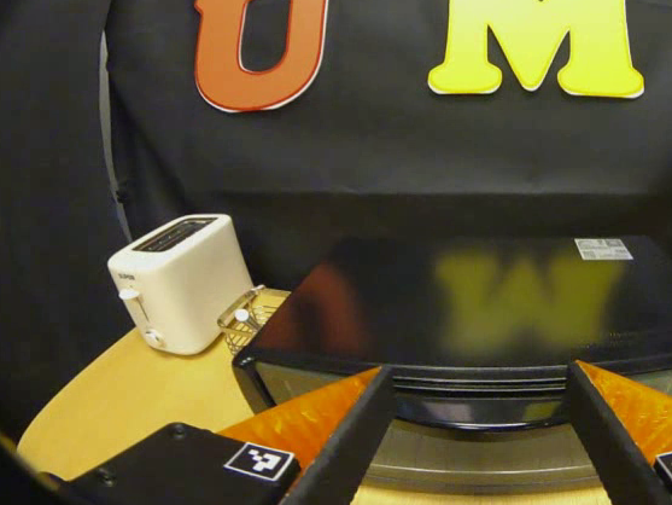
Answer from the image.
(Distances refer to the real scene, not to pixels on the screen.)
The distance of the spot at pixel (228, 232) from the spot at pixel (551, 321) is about 19.6 in.
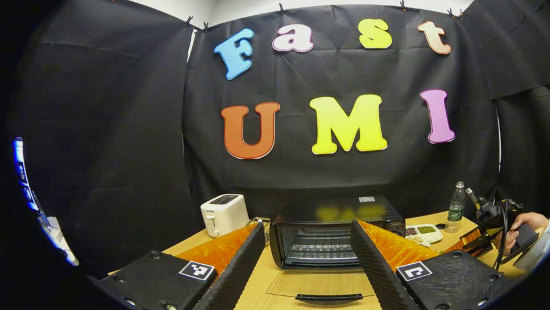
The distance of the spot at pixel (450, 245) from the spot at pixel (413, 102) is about 28.5 in.
